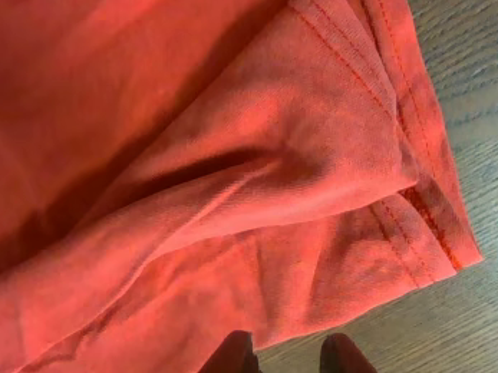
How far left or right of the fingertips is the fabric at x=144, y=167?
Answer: left 55 millimetres
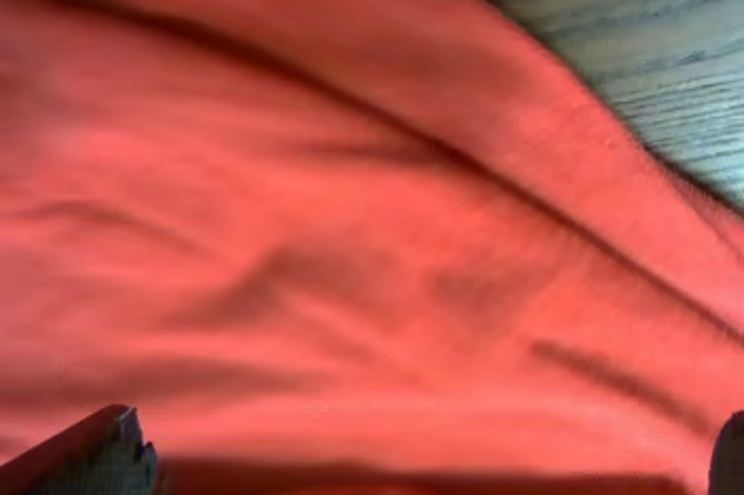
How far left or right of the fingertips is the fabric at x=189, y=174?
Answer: left 51 millimetres
